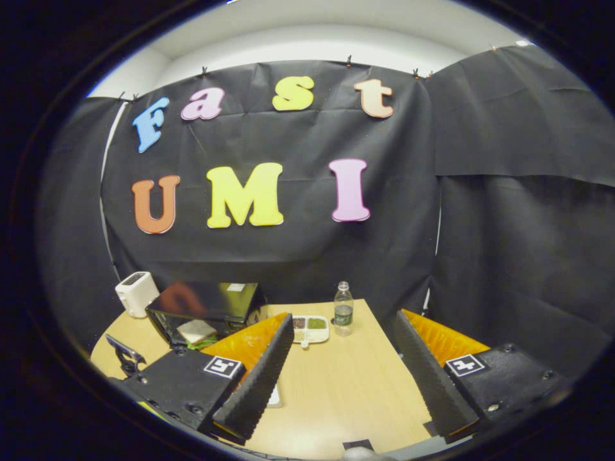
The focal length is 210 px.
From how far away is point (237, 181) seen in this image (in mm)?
858

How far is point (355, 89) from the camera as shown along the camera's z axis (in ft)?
2.58

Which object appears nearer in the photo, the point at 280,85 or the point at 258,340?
the point at 258,340

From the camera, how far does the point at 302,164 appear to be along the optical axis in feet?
2.82

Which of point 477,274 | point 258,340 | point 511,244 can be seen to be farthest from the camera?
point 477,274

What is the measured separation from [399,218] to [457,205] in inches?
11.58

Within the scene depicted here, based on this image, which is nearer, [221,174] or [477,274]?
[477,274]

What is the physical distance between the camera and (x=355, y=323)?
651 mm

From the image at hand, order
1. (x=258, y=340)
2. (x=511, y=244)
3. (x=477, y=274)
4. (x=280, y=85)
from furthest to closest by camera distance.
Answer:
(x=280, y=85) > (x=477, y=274) > (x=511, y=244) > (x=258, y=340)

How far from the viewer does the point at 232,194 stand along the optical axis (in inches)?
34.10

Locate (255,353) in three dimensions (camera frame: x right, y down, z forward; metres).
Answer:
(-0.031, 0.073, 0.089)

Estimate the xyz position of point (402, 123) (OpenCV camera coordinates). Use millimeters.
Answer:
(441, -605, 798)

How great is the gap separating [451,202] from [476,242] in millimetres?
261

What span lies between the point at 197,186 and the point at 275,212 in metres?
0.40

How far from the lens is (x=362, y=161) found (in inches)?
33.20

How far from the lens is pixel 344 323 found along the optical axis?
1.915 ft

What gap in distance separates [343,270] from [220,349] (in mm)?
869

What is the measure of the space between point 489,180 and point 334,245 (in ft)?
2.44

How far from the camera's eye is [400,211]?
887 millimetres

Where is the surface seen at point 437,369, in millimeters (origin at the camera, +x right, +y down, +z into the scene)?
(54, 70, 56)

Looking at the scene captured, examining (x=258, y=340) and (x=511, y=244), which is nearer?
(x=258, y=340)

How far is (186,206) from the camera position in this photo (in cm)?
84.6

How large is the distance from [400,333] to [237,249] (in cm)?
86.9
